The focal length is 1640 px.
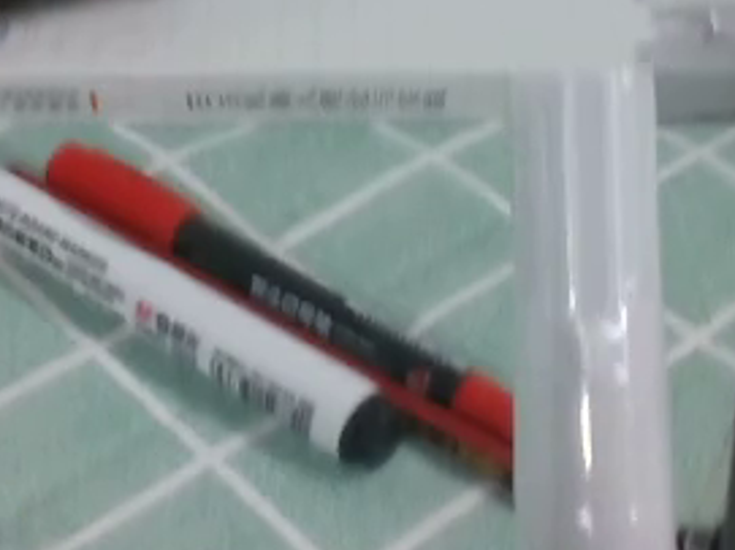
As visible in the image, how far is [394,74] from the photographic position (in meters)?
0.406

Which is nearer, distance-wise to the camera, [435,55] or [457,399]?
[457,399]

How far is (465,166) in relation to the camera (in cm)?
39.0

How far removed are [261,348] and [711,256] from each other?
10.8 cm

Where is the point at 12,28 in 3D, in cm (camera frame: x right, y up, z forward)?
(-9.1, 6.3, 41.5)

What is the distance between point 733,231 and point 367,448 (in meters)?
0.109

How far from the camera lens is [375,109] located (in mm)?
403

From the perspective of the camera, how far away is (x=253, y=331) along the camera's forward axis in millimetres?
331

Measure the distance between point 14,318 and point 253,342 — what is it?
0.174 ft

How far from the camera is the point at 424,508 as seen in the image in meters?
0.312

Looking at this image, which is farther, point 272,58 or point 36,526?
point 272,58

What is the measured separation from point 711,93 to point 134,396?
6.71 inches

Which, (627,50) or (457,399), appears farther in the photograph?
(627,50)

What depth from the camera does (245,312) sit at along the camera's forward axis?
1.104 ft

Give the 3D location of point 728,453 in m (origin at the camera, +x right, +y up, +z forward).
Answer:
(0.071, -0.035, 0.331)

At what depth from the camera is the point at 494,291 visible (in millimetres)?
358

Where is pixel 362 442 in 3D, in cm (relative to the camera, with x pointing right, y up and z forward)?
(-0.1, -3.3, 32.1)

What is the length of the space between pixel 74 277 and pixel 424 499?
89 millimetres

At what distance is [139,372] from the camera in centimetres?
33.2

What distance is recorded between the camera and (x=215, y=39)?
1.362ft

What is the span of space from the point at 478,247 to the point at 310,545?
93 millimetres
